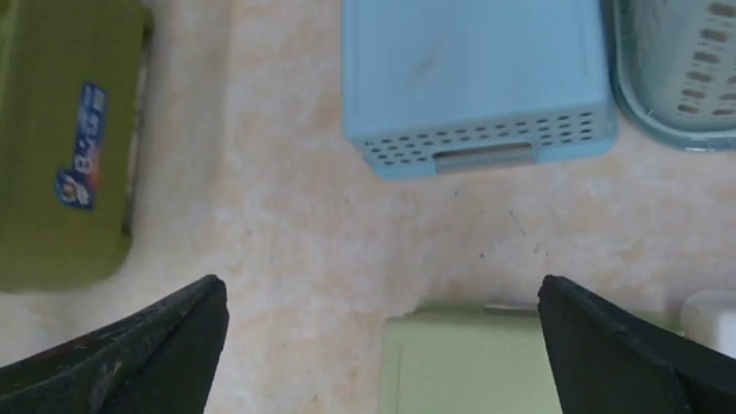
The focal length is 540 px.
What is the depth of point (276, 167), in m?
0.523
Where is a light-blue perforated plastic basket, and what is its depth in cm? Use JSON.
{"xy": [474, 66], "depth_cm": 38.1}
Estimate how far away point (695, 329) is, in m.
0.335
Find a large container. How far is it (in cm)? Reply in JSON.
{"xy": [55, 29], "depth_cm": 48.6}
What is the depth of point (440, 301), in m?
0.446
